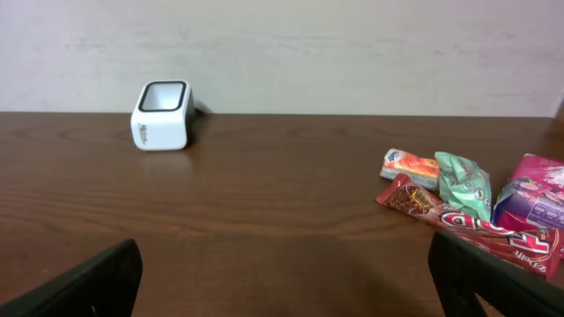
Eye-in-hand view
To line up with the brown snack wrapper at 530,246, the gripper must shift right.
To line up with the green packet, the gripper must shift right.
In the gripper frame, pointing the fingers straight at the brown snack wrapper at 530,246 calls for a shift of 23.1 cm right and 11.3 cm down.
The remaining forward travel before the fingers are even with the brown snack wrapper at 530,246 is 13.4 cm.
